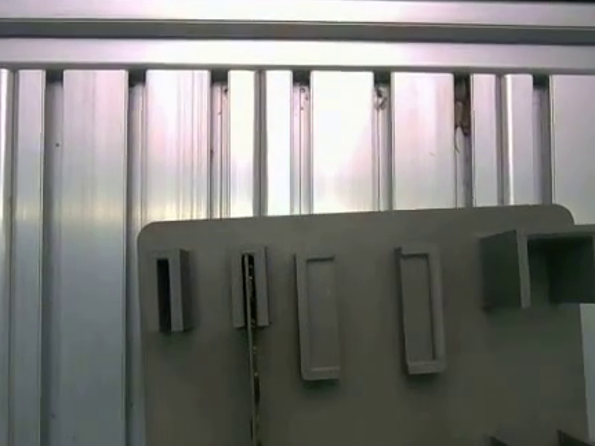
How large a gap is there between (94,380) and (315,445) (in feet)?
0.353

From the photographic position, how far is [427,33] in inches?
11.03

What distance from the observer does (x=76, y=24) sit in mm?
272

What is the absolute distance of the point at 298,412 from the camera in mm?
244

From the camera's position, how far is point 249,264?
23.3 cm

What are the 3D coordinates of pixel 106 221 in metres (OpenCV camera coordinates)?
(-0.091, 0.000, 0.261)

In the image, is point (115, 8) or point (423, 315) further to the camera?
point (115, 8)

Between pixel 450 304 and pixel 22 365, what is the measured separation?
0.664 ft

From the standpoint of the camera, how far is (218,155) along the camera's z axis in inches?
10.64

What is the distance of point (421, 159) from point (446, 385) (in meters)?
0.109

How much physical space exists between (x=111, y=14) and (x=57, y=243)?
0.114 metres

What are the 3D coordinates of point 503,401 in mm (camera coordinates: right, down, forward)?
(96, 83, 248)

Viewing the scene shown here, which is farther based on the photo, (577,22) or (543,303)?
(577,22)

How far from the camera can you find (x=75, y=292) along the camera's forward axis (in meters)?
0.256

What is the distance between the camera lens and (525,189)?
270 millimetres

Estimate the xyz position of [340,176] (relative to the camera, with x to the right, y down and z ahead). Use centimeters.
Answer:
(2.1, -2.2, 26.8)

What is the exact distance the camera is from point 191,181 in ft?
0.869

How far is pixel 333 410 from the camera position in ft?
0.802

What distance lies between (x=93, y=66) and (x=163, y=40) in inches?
1.44

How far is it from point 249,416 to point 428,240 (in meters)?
0.116

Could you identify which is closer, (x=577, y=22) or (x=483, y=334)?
(x=483, y=334)
